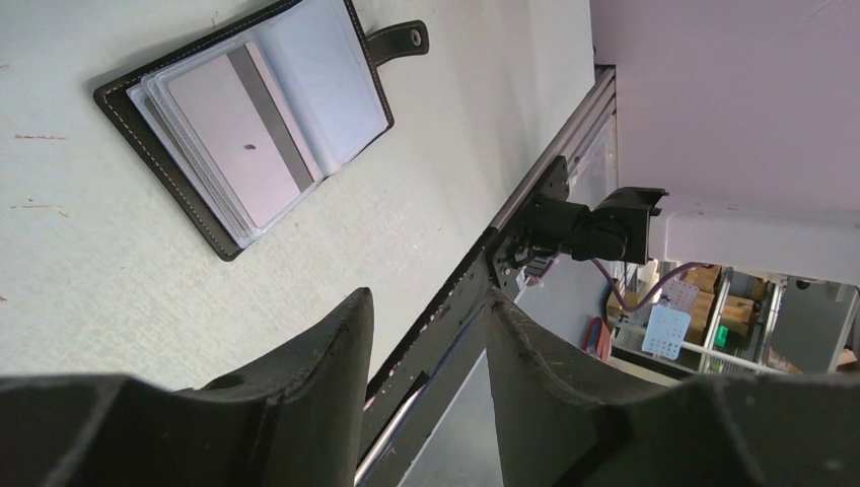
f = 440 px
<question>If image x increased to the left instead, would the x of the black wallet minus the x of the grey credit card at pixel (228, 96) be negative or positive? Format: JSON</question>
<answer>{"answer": "negative"}</answer>
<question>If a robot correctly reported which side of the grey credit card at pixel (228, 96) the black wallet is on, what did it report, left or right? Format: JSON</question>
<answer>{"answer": "right"}</answer>
